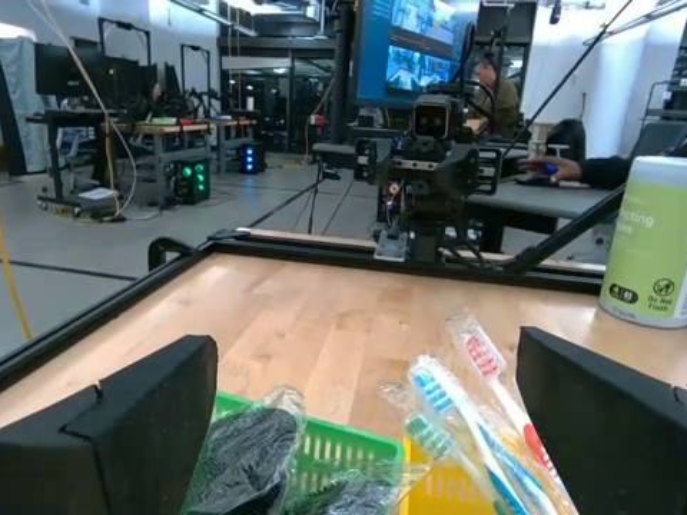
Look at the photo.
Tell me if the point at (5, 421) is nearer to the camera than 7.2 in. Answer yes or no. no
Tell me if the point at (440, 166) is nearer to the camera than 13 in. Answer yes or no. no
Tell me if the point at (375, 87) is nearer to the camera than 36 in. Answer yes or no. no
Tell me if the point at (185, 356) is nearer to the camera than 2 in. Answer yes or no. no
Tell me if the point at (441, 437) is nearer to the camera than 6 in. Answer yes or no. no
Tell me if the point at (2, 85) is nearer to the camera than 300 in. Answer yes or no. yes
